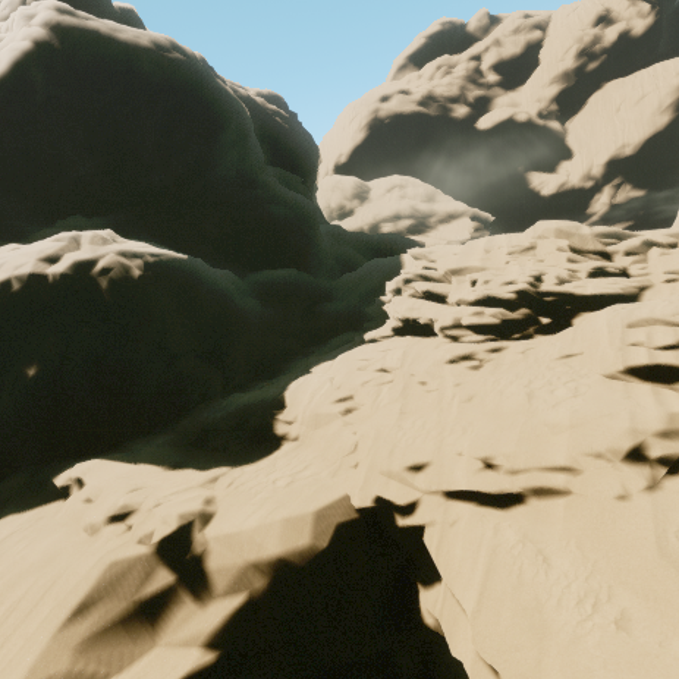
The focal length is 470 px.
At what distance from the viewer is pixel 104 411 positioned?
14.5 metres

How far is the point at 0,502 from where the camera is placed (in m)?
12.5

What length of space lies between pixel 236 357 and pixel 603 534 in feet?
50.3

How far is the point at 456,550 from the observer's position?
7.70m

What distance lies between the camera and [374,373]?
48.9ft

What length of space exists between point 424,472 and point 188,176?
26.3 m

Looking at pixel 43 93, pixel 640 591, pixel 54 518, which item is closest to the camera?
pixel 640 591

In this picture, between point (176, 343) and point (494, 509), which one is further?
point (176, 343)

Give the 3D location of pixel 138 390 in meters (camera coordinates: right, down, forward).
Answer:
(-6.31, 1.70, 14.92)

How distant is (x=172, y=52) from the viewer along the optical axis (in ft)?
105

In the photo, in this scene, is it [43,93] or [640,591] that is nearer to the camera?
[640,591]

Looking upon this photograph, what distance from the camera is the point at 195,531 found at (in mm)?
9528

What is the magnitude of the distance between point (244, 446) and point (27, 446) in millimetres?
6109

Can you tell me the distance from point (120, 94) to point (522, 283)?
83.9ft

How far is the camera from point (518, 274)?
1559 centimetres

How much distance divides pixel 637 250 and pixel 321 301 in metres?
15.8

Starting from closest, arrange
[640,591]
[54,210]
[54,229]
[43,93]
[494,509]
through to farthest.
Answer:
[640,591] → [494,509] → [54,229] → [54,210] → [43,93]

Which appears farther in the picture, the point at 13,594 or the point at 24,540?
the point at 24,540

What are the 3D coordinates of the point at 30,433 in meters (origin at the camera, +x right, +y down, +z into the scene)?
(-8.75, 2.73, 13.37)

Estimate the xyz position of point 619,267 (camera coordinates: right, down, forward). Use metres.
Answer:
(9.16, -2.27, 15.34)

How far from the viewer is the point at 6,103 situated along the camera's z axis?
25342 millimetres

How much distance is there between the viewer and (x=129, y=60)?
29.9 meters

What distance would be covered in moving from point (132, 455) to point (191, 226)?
18.3m
